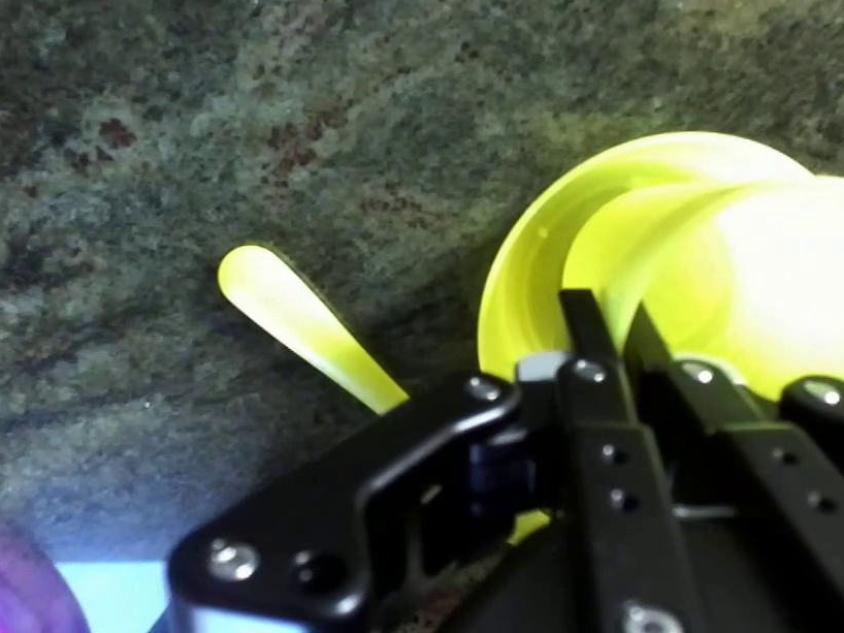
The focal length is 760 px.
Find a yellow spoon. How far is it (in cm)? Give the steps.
Pixel: (267, 290)
Opposite edges: (296, 352), (329, 310)
Span in the image = sqrt((329 - 296)**2 + (352 - 310)**2) = 53 px
Actual span ~ 1.9 cm
Depth = focal length * actual span / span in the image = 760 * 1.9 / 53 = 27.2 cm
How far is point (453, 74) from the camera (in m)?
0.250
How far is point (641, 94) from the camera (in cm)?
25.5
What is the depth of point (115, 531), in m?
0.284
